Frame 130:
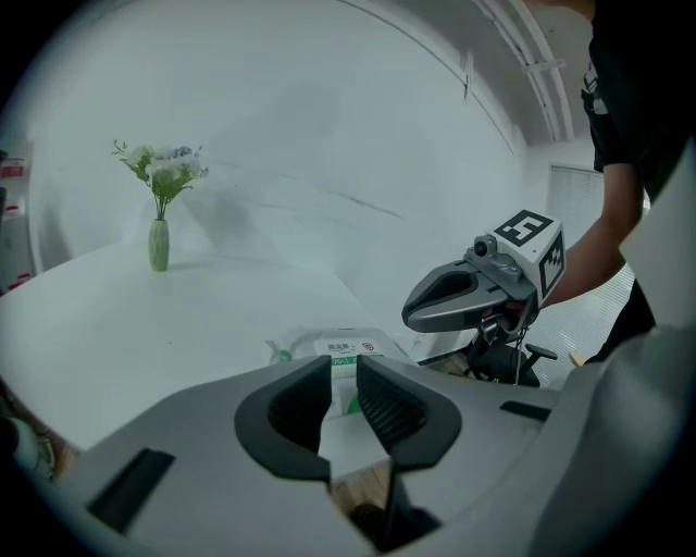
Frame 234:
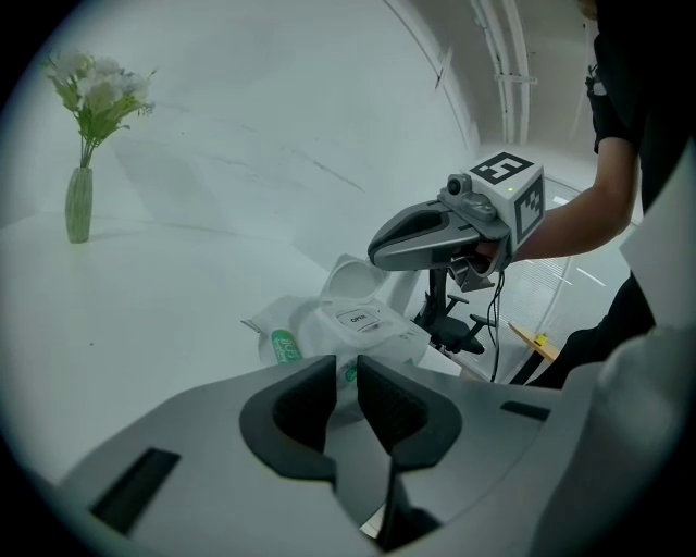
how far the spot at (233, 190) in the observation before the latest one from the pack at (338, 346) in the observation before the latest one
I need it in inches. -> About 25.2 inches
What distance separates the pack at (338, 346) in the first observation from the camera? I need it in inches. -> About 9.4 inches
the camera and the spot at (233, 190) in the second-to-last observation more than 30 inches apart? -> No
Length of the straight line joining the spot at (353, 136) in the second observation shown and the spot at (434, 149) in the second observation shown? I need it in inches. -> About 35.7 inches
